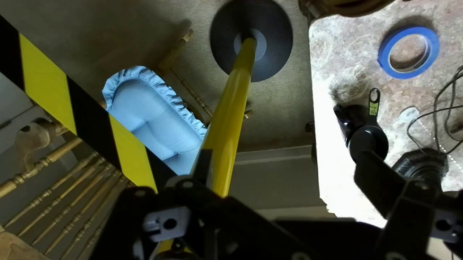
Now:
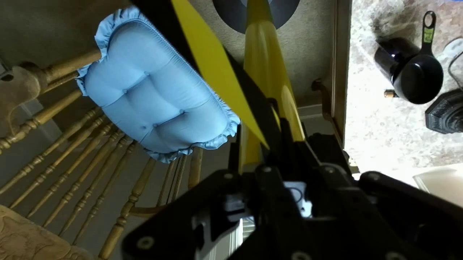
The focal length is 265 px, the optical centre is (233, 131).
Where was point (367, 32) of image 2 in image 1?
[328, 99]
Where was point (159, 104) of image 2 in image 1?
[155, 146]
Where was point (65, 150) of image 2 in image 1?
[71, 184]
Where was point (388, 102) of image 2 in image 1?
hidden
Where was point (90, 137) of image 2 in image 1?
[95, 172]
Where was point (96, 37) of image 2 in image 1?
[103, 90]
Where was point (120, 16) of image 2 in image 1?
[123, 75]
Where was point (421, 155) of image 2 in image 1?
hidden
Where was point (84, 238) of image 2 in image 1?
out of view
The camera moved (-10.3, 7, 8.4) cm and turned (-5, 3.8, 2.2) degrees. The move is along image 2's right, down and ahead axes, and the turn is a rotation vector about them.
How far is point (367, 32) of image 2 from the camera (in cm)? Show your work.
Match in image 1: (328, 99)
Lens distortion: small
With the camera's turn undone = (328, 99) rotated by (5, -3.8, -2.2) degrees = (308, 73)
Shift in x = 308 − 367 = -59 px
Pixels from centre = 308 − 233 = 75 px
Depth = (focal length × move right − pixels from centre × move ahead) ÷ shift = (265 × (-10.3) − 75 × 8.4) ÷ (-59) = (-2729.5 − 630) ÷ (-59) = -3359.5 ÷ (-59) = 56.9 cm
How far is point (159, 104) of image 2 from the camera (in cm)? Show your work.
Match in image 1: (155, 146)
Lens distortion: small
With the camera's turn undone = (155, 146) rotated by (5, -3.8, -2.2) degrees = (136, 126)
Shift in x = 136 − 159 = -23 px
Pixels from centre = 136 − 233 = -97 px
Depth = (focal length × move right − pixels from centre × move ahead) ÷ shift = (265 × (-10.3) − (-97) × 8.4) ÷ (-23) = (-2729.5 − (-814.8)) ÷ (-23) = -1914.7 ÷ (-23) = 83.2 cm
